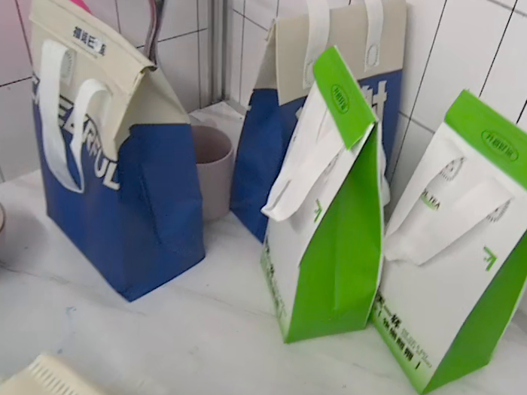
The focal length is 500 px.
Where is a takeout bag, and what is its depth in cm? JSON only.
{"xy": [325, 201], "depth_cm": 43.8}
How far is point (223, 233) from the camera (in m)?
0.680
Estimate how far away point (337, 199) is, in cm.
44.1
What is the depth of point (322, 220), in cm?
44.4
